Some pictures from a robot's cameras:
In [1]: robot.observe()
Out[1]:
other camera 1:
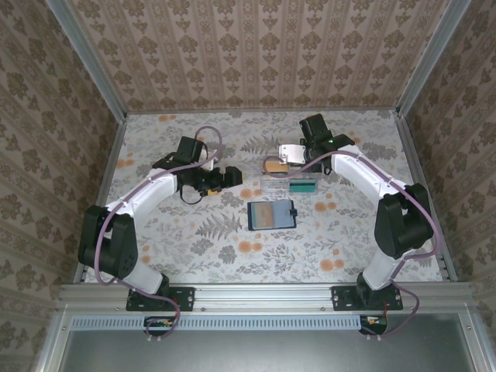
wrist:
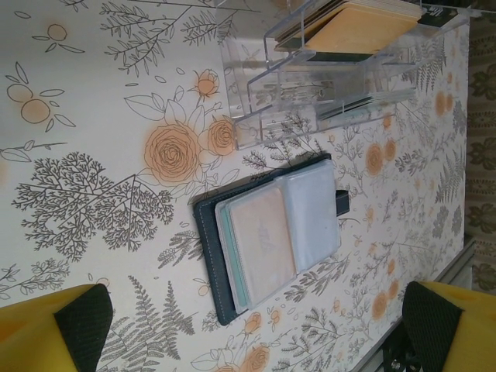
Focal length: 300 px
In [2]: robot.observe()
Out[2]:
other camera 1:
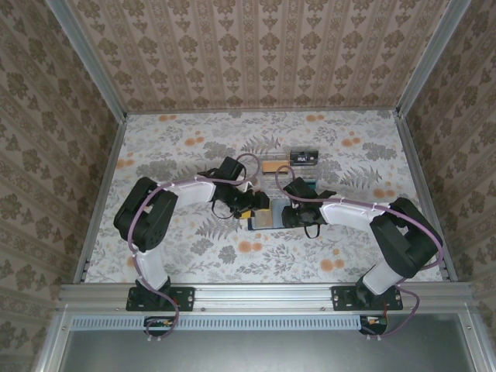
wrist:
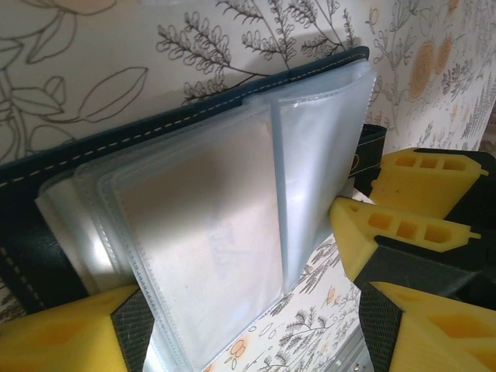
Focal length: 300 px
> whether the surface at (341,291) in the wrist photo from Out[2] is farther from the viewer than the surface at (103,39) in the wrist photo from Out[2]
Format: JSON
{"result": true}
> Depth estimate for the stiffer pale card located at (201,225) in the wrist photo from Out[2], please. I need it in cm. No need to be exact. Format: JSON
{"result_cm": 9}
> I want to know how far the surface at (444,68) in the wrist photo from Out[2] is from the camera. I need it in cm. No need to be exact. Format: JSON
{"result_cm": 24}
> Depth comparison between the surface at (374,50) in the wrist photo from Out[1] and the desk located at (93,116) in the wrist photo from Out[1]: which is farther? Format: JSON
{"result": "surface at (374,50) in the wrist photo from Out[1]"}
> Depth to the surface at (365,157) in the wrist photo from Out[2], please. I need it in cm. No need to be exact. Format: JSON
{"result_cm": 16}
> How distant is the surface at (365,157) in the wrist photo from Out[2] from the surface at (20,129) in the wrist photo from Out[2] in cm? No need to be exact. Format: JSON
{"result_cm": 15}
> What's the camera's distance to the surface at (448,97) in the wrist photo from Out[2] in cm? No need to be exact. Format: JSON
{"result_cm": 28}
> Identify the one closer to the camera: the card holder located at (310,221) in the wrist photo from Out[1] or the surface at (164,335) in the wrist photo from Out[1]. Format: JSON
{"result": "surface at (164,335) in the wrist photo from Out[1]"}
